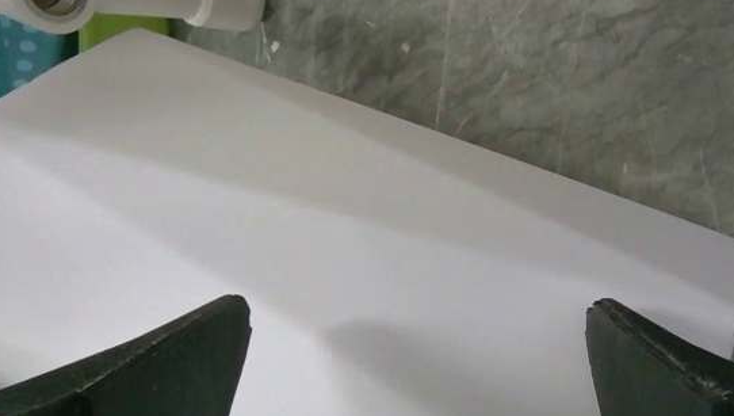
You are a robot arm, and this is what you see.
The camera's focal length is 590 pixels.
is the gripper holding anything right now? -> no, nothing between its fingers
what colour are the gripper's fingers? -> the gripper's fingers are dark, close to black.
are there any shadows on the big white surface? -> yes, soft grey ones
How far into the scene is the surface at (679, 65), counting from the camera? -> 240 millimeters.
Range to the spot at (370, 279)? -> 183 millimeters.
